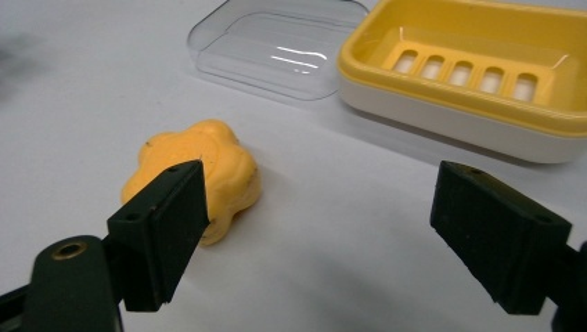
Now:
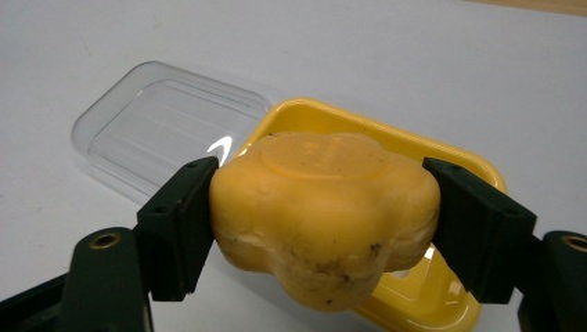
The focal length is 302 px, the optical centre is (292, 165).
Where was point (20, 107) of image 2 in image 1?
[125, 39]
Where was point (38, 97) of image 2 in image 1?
[140, 32]
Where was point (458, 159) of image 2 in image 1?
[572, 16]
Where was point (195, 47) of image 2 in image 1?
out of view
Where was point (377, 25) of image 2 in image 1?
out of view
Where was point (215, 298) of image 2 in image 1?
[340, 152]
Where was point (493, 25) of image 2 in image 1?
out of view
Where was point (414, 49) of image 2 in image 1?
out of view
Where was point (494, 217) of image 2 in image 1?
on the gripper
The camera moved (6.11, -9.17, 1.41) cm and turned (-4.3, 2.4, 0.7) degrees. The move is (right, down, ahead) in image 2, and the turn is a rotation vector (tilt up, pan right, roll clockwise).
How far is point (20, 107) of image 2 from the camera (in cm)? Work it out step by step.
Same point in image 1: (125, 39)
Lens distortion: small
Without the rotation = (125, 39) rotated by (4.3, -2.4, -0.7) degrees = (100, 10)
Disparity in y = 10 - 107 = -97 px
Pixels from centre = 10 - 165 = -155 px
Depth = (focal length × move down - pixels from centre × move ahead) / disparity = (302 × (-9.17) - (-155) × 1.41) / (-97) = (-2769.34 - (-218.55)) / (-97) = -2550.79 / (-97) = 26.3 cm
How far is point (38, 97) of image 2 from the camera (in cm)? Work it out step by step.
Same point in image 1: (140, 32)
Lens distortion: small
Without the rotation = (140, 32) rotated by (4.3, -2.4, -0.7) degrees = (116, 3)
Disparity in y = 3 - 97 = -94 px
Pixels from centre = 3 - 165 = -162 px
Depth = (focal length × move down - pixels from centre × move ahead) / disparity = (302 × (-9.17) - (-162) × 1.41) / (-94) = (-2769.34 - (-228.42)) / (-94) = -2540.92 / (-94) = 27.0 cm
